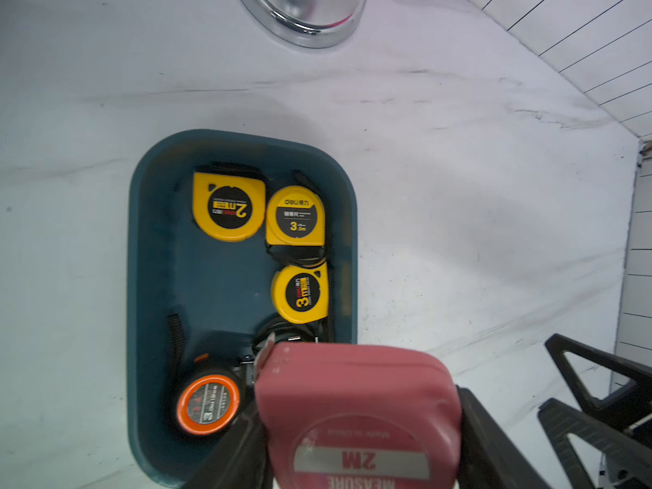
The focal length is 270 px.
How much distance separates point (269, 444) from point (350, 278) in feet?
0.572

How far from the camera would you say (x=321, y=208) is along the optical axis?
275 millimetres

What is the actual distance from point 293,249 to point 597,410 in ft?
0.882

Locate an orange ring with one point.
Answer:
[207,404]

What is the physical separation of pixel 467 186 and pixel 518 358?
0.865 feet

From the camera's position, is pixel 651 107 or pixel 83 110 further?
pixel 651 107

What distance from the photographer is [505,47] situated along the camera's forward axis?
0.386 meters

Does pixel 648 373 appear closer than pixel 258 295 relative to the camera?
Yes

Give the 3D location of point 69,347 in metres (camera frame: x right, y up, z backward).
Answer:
(-0.199, -0.076, -0.238)

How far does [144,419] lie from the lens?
21.1 cm

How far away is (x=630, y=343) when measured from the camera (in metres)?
0.517

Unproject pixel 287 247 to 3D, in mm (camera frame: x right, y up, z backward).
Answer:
(-35, -3, -274)

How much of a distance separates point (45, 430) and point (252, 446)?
0.868ft

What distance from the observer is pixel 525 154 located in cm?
40.1

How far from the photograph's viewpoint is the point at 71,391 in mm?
239

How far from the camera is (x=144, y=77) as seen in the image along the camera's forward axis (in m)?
0.252

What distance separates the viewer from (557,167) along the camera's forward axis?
42.5cm

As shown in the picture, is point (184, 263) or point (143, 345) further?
point (184, 263)
